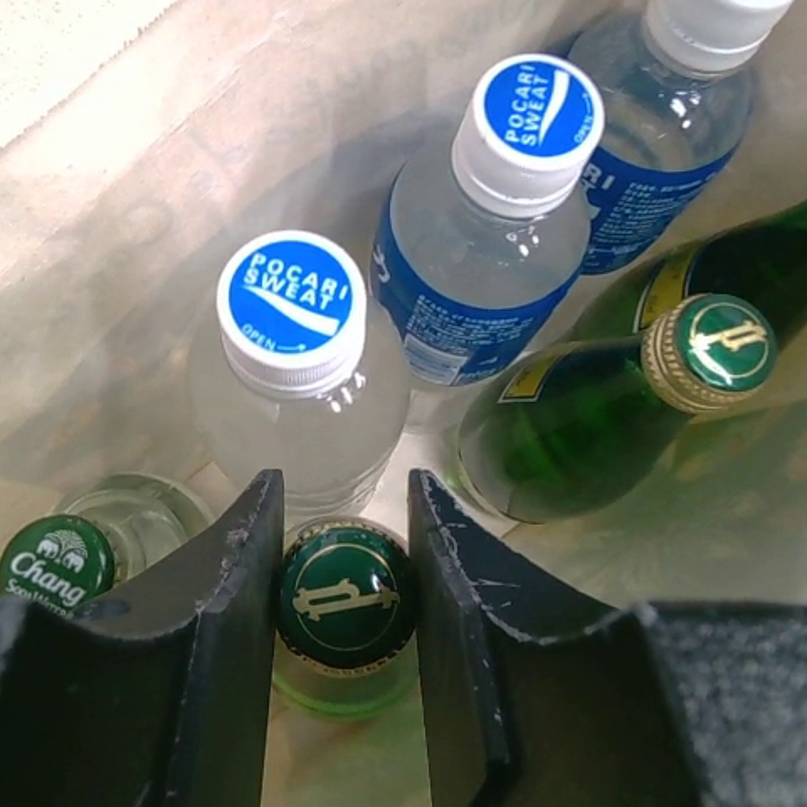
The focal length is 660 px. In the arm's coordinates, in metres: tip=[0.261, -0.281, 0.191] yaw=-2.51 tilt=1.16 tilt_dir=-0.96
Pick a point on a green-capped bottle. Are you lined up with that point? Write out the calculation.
Green-capped bottle: pixel (108, 530)
Where the gripper would land, going straight down: (344, 503)
Gap right in the picture ≈ -0.060 m
Gap up in the picture ≈ -0.009 m
Picture right, in the arm's axes = (cos(yaw), sin(yaw)) = (cos(-2.51), sin(-2.51)) = (-0.807, -0.590)
Picture up, in the arm's axes = (-sin(yaw), cos(yaw)) = (0.590, -0.807)
Move = gap right · picture right + gap up · picture up = -0.060 · (-0.807, -0.590) + (-0.009) · (0.590, -0.807) = (0.043, 0.043) m
Target = tip + move = (0.261, -0.281) + (0.043, 0.043) = (0.304, -0.238) m
Distance to move = √(0.043² + 0.043²) = 0.061 m
Lined up (within 0.02 m)? 0.061 ≥ 0.02, so no
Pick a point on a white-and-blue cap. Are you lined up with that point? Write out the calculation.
White-and-blue cap: pixel (291, 301)
Where the gripper would land, going straight down: (344, 503)
Gap right in the picture ≈ -0.012 m
Gap up in the picture ≈ 0.030 m
Picture right, in the arm's axes = (cos(yaw), sin(yaw)) = (cos(-2.51), sin(-2.51)) = (-0.807, -0.590)
Picture up, in the arm's axes = (-sin(yaw), cos(yaw)) = (0.590, -0.807)
Move = gap right · picture right + gap up · picture up = -0.012 · (-0.807, -0.590) + 0.030 · (0.590, -0.807) = (0.027, -0.017) m
Target = tip + move = (0.261, -0.281) + (0.027, -0.017) = (0.288, -0.298) m
Distance to move = √(0.027² + (-0.017)²) = 0.032 m
Lined up (within 0.02 m)? 0.032 ≥ 0.02, so no
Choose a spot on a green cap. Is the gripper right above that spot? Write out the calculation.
Green cap: pixel (347, 587)
Where the gripper would land, going straight down: (344, 503)
Gap right in the picture ≈ -0.001 m
Gap up in the picture ≈ -0.023 m
Picture right, in the arm's axes = (cos(yaw), sin(yaw)) = (cos(-2.51), sin(-2.51)) = (-0.807, -0.590)
Picture up, in the arm's axes = (-sin(yaw), cos(yaw)) = (0.590, -0.807)
Move = gap right · picture right + gap up · picture up = -0.001 · (-0.807, -0.590) + (-0.023) · (0.590, -0.807) = (-0.013, 0.019) m
Target = tip + move = (0.261, -0.281) + (-0.013, 0.019) = (0.248, -0.262) m
Distance to move = √((-0.013)² + 0.019²) = 0.023 m
Lined up (within 0.02 m)? 0.023 ≥ 0.02, so no
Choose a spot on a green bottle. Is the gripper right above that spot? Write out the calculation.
Green bottle: pixel (582, 416)
Where the gripper would land, going straight down: (344, 503)
Gap right in the picture ≈ 0.074 m
Gap up in the picture ≈ 0.029 m
Picture right, in the arm's axes = (cos(yaw), sin(yaw)) = (cos(-2.51), sin(-2.51)) = (-0.807, -0.590)
Picture up, in the arm's axes = (-sin(yaw), cos(yaw)) = (0.590, -0.807)
Move = gap right · picture right + gap up · picture up = 0.074 · (-0.807, -0.590) + 0.029 · (0.590, -0.807) = (-0.043, -0.067) m
Target = tip + move = (0.261, -0.281) + (-0.043, -0.067) = (0.218, -0.348) m
Distance to move = √((-0.043)² + (-0.067)²) = 0.080 m
Lined up (within 0.02 m)? 0.080 ≥ 0.02, so no
